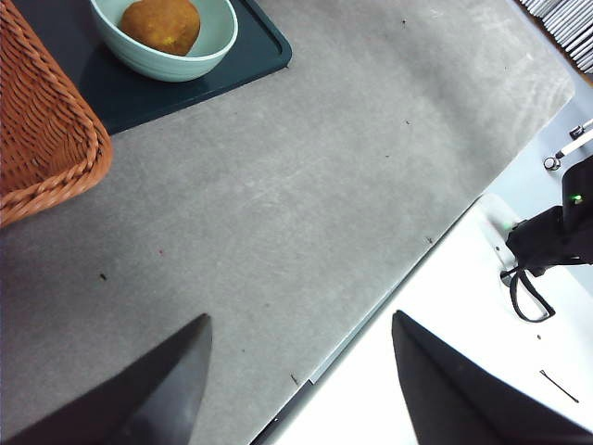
Question: For this image, is the point at [140, 81] less than 800 millimeters away from the camera?
[1] No
[2] Yes
Answer: [2]

Question: For this image, is the point at [119, 393] less than 120 millimeters away from the camera?
[1] Yes
[2] No
Answer: [1]

Question: For this image, is the point at [378, 322] less than 200 millimeters away from the camera?
[1] No
[2] Yes
Answer: [1]

Question: For this image, is the point at [500, 286] less than 1000 millimeters away from the camera?
[1] Yes
[2] No
Answer: [1]

Question: For this image, is the point at [349, 321] less than 200 millimeters away from the camera?
[1] Yes
[2] No
Answer: [2]

Question: For this image, is the point at [525, 296] less than 230 millimeters away from the camera?
[1] Yes
[2] No
Answer: [2]

Question: Depth estimate for the point at [338, 127], please.
[1] 468 millimeters
[2] 788 millimeters
Answer: [1]

